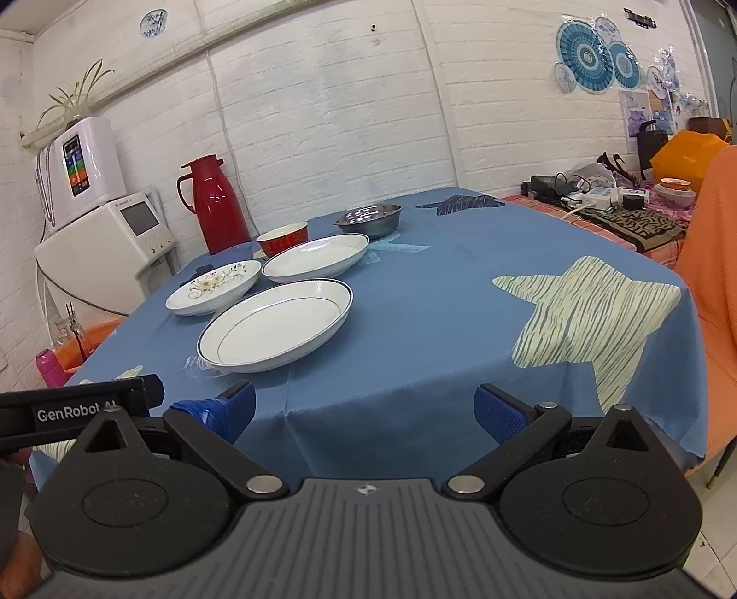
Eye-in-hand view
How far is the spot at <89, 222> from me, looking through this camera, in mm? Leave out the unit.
733

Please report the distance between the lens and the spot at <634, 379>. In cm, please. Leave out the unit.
27

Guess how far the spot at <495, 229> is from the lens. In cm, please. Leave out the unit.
54

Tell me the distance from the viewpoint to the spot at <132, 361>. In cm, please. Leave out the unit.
41

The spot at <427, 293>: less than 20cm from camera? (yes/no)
no

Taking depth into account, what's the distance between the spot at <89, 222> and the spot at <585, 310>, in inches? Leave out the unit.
45

